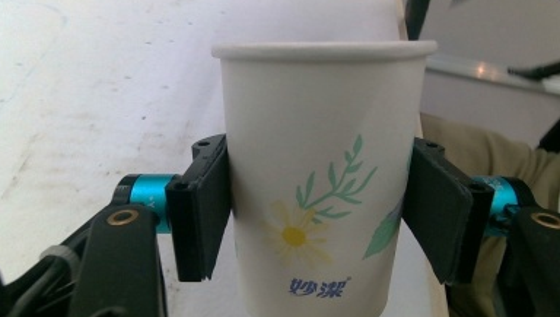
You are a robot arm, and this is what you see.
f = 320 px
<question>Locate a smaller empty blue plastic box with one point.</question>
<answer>Can't see any smaller empty blue plastic box</answer>
